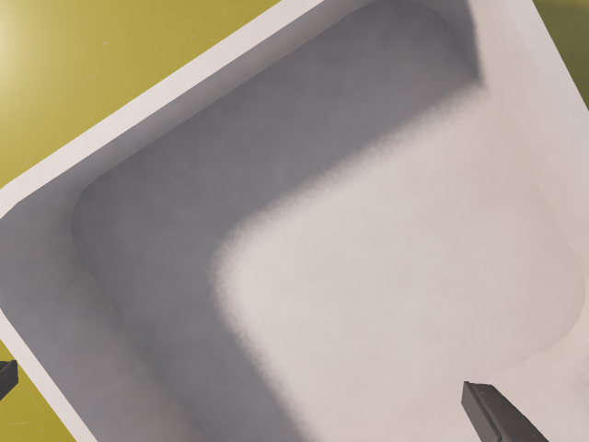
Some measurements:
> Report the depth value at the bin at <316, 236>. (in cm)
Somewhere near 27.5 cm.
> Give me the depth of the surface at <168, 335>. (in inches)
Its depth is about 11.5 in.
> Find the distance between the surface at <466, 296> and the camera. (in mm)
278 mm or so.
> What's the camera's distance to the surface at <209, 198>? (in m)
Maybe 0.274 m.
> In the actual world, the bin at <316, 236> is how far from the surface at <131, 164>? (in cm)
10.1 cm
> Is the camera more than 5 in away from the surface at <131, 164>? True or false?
True
